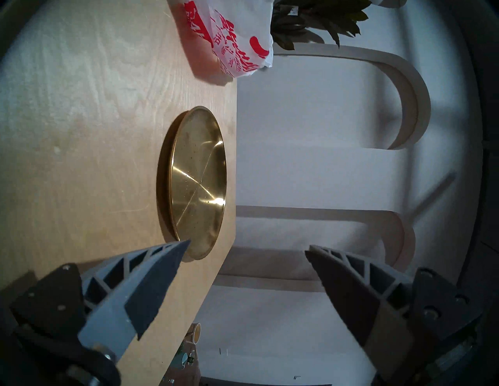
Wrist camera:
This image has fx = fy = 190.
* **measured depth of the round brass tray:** 0.287 m.
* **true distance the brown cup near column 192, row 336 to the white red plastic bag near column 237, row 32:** 2.078 m.
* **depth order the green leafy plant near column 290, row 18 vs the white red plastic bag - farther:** The green leafy plant.
